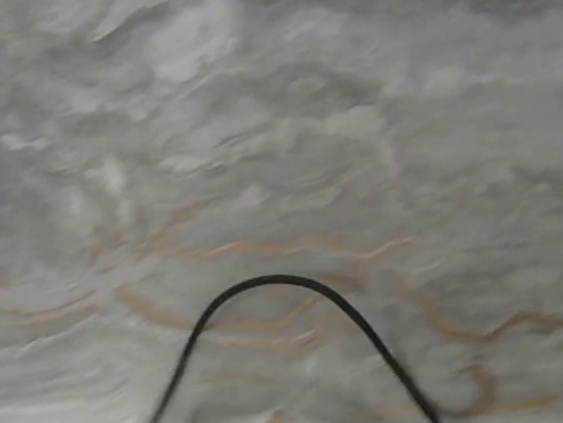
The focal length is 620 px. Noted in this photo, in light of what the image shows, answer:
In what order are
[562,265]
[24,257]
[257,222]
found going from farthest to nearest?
[24,257] → [257,222] → [562,265]

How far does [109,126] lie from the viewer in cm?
15.3

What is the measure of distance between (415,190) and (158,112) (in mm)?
62

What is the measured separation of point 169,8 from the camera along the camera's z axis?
0.482ft

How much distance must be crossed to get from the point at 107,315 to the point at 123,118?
4.7 cm

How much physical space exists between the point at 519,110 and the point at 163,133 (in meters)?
0.08

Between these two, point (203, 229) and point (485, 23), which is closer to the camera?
point (485, 23)

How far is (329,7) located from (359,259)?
52 millimetres

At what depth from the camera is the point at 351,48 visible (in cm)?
13.1

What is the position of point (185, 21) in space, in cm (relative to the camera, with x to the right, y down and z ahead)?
(-2.1, -4.2, 14.5)

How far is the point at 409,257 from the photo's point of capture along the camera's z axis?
0.12 m

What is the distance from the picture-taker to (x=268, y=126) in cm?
13.7

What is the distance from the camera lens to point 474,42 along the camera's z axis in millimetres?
122

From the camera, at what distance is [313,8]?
5.28 inches

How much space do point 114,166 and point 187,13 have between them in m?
0.04

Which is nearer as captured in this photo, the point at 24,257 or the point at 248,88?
the point at 248,88

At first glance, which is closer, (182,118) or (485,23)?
(485,23)

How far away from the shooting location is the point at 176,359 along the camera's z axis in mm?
145

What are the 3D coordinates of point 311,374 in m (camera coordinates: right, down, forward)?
(0.007, 0.035, 0.133)

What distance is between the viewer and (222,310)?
0.14 metres

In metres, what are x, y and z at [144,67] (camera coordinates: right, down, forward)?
(-0.031, -0.033, 0.149)

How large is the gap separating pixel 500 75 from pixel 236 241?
0.211ft

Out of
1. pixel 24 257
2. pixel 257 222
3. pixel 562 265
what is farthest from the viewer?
pixel 24 257
